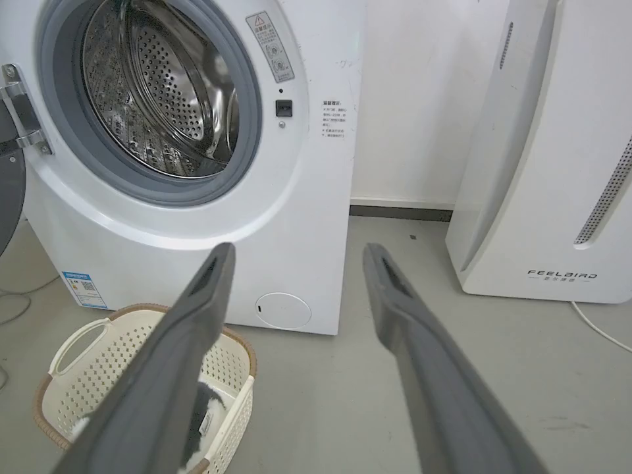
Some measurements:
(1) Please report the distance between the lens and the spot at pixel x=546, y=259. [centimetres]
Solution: Somewhere near 70.3 cm.
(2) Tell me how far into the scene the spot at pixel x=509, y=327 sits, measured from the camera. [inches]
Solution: Maybe 29.0 in.
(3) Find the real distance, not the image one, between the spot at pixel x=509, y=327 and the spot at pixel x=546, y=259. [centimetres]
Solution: Roughly 16.5 cm in a straight line.
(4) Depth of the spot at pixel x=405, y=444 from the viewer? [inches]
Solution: Its depth is about 21.1 in.
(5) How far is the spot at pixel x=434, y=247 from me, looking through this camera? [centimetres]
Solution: Estimated at 96.8 cm.
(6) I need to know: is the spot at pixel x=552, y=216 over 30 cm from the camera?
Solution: Yes
